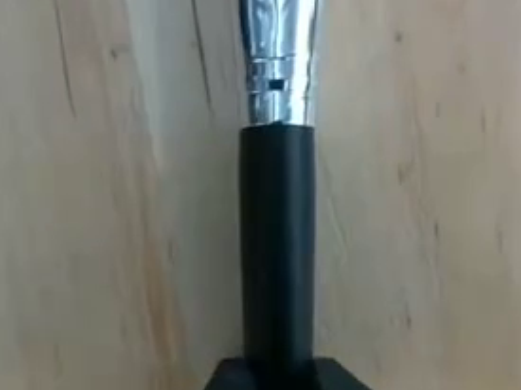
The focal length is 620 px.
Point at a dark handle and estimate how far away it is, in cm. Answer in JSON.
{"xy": [275, 146], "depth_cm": 9.1}
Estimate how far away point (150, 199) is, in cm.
10.1
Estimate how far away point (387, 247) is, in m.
0.102
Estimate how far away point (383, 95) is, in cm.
9.9
